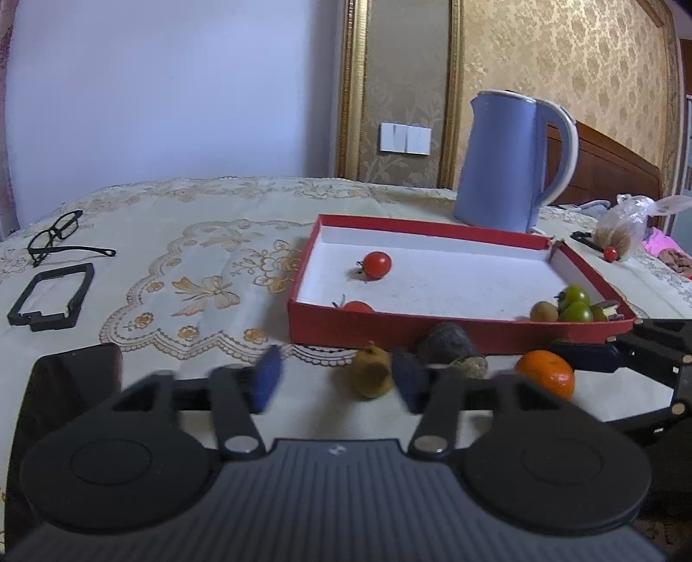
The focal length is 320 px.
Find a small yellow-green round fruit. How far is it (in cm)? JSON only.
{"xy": [544, 311], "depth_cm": 22.9}
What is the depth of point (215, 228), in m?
0.40
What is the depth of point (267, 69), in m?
0.81
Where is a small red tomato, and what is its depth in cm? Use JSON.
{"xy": [376, 264], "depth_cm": 29.0}
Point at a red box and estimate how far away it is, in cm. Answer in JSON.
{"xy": [474, 278], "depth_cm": 31.4}
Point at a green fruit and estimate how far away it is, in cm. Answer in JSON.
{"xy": [578, 311], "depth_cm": 21.5}
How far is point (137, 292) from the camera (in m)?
0.26
